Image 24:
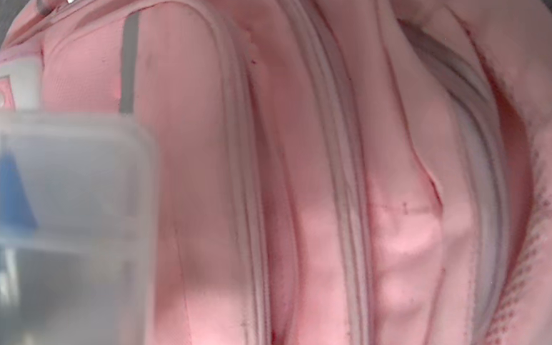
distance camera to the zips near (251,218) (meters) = 0.204
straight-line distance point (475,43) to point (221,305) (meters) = 0.129
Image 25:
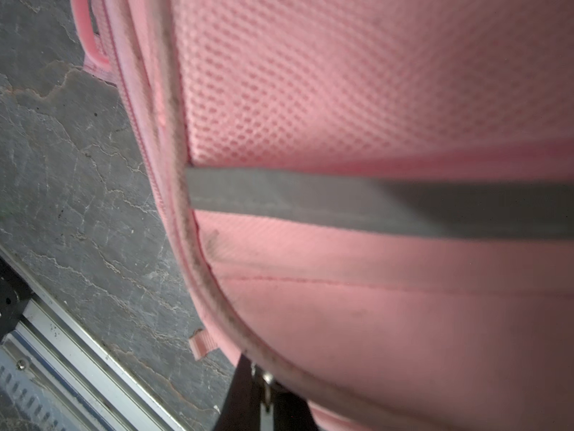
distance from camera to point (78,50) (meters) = 0.177
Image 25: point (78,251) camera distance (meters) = 0.201
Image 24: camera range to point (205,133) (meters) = 0.207
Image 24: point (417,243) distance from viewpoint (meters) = 0.217
